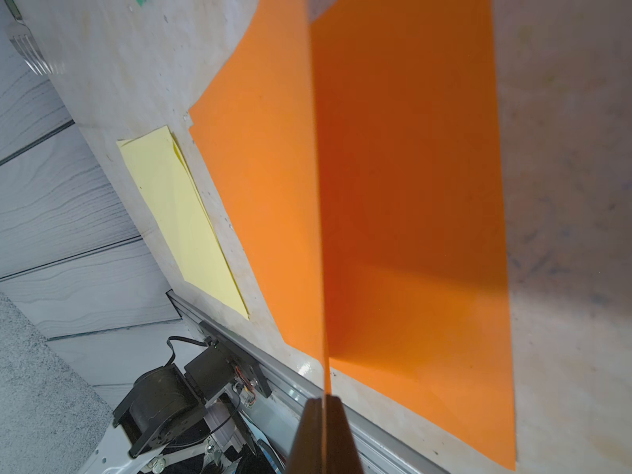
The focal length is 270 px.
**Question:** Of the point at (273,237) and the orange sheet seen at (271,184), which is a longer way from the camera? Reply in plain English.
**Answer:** The point at (273,237) is further away.

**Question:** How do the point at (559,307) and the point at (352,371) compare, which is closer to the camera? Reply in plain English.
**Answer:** It looks like the point at (559,307) is nearer.

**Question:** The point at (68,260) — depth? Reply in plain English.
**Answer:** Looks like 53.4 centimetres.

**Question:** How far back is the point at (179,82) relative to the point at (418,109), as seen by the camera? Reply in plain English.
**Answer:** The point at (179,82) is farther by 9.3 centimetres.

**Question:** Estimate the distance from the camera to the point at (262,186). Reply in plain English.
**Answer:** 15.9 centimetres.

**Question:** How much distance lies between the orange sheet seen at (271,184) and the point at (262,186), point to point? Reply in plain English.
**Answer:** approx 1.0 centimetres

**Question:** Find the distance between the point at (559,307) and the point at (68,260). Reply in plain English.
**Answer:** Roughly 71.8 centimetres in a straight line.

